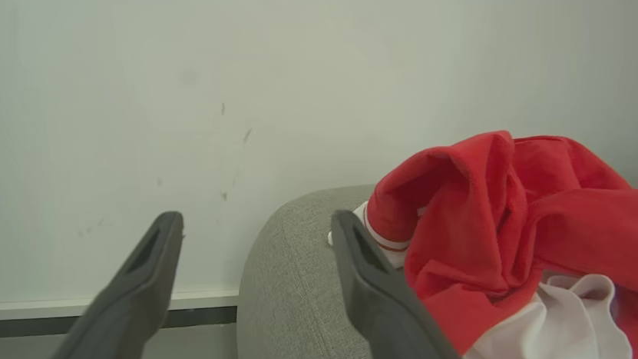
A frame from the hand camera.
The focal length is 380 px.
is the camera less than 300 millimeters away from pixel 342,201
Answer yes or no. No
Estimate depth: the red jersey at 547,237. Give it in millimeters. That's 198 millimeters.
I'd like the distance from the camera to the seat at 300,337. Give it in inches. It's roughly 10.1 inches from the lens.
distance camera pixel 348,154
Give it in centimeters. Depth: 54.5 centimeters.
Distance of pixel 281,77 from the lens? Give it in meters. That's 0.478 meters.
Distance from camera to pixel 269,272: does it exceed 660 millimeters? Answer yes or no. No
